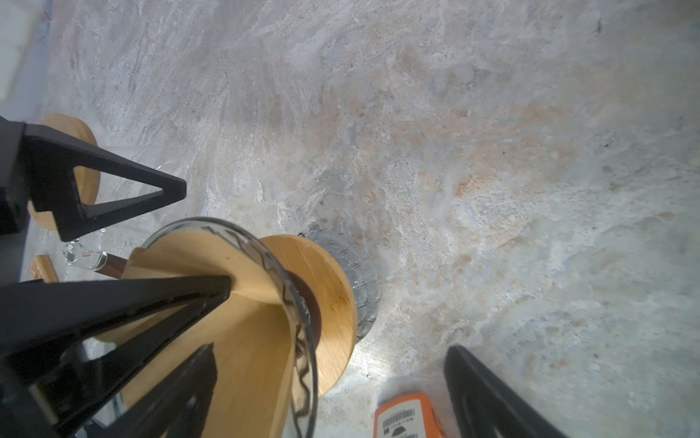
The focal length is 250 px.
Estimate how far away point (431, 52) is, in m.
0.229
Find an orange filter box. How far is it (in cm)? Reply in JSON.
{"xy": [404, 418], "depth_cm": 20.2}
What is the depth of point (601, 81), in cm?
18.8
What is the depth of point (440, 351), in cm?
22.4
